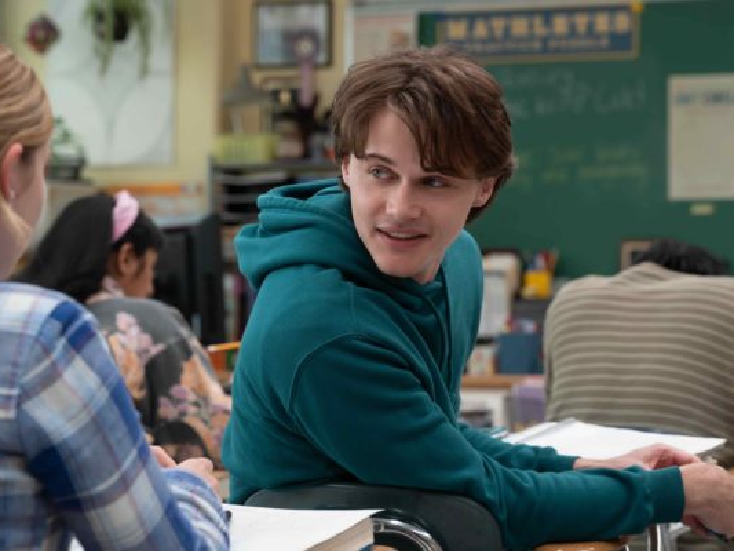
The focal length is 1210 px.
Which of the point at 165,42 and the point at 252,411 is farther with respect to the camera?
the point at 165,42

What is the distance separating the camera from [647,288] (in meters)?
2.78

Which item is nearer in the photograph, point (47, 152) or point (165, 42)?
point (47, 152)

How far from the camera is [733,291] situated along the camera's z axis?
2.63m

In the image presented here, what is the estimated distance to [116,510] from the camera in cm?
94

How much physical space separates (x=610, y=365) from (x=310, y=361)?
59.5 inches

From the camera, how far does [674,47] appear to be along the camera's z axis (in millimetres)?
5965

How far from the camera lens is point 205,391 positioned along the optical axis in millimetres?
2826

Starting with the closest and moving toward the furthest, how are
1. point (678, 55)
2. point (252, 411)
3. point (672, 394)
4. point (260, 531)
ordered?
point (260, 531) < point (252, 411) < point (672, 394) < point (678, 55)

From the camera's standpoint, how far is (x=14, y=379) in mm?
891

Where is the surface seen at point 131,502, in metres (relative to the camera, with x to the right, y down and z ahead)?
(-0.19, 0.18, 0.95)

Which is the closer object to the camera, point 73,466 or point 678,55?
point 73,466

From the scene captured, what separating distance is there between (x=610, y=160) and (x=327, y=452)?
486 centimetres

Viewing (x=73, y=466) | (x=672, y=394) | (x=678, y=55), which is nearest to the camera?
(x=73, y=466)

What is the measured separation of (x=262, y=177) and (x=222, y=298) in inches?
115

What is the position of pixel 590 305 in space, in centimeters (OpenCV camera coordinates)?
(52, 7, 280)

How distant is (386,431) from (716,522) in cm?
45

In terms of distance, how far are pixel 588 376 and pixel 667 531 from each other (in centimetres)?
63

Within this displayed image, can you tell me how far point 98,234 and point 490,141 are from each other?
1602 mm

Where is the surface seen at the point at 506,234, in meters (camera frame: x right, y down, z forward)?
(0.70, -0.21, 6.09)

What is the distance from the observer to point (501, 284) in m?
5.33

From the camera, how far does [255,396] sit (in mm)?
1501

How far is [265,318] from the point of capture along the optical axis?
1448 millimetres
